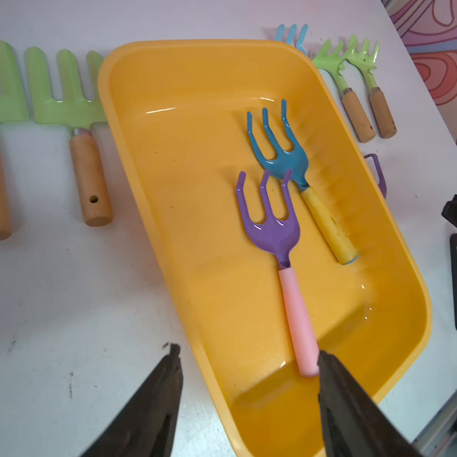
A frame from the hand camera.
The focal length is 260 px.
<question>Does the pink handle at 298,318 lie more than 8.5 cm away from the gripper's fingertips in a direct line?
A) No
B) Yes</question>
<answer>B</answer>
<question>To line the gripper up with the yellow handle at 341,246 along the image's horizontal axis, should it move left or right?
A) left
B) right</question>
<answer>B</answer>
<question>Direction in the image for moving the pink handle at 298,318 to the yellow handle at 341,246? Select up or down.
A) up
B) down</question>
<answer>A</answer>
